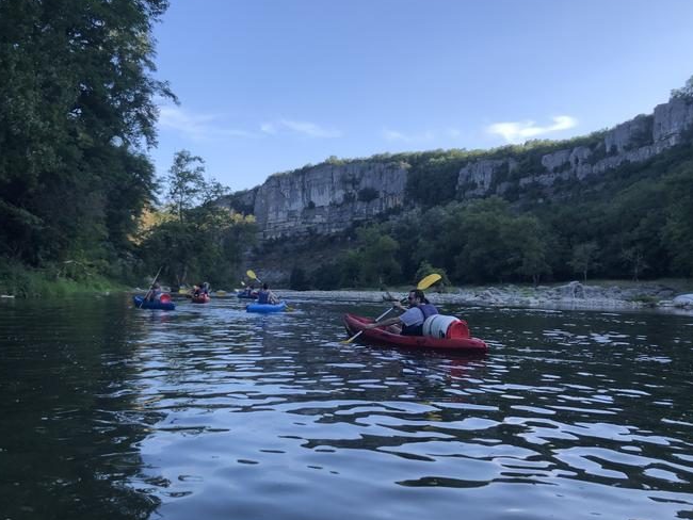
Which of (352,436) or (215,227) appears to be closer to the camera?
(352,436)

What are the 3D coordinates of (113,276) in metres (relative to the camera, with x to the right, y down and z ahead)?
(-19.97, 1.43, 48.88)

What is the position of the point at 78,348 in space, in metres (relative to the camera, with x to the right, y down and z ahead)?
(-4.81, 1.60, 10.19)

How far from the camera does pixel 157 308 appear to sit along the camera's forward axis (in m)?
22.3

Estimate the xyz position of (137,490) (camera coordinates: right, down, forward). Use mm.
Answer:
(-1355, 1493, 3667)

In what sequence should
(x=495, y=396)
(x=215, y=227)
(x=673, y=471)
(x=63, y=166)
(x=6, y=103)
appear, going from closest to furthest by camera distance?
(x=673, y=471) → (x=495, y=396) → (x=6, y=103) → (x=63, y=166) → (x=215, y=227)

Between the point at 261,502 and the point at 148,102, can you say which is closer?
the point at 261,502

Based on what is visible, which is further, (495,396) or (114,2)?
(114,2)

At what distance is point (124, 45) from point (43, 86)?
596cm

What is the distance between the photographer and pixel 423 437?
17.4 ft

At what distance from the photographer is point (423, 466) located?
176 inches

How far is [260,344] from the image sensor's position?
12.1 m

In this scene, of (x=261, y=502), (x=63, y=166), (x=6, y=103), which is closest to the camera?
(x=261, y=502)

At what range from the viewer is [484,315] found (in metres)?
25.1

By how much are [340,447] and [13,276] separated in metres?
27.6

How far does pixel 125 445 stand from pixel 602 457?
3.96m

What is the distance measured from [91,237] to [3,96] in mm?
26048

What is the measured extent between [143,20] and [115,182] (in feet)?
73.6

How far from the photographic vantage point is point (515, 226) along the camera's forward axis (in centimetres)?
7204

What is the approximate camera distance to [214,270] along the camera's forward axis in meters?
58.6

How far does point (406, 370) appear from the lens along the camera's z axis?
935 centimetres

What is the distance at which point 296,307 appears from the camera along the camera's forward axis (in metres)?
29.8

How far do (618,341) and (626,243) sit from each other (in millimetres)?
52973
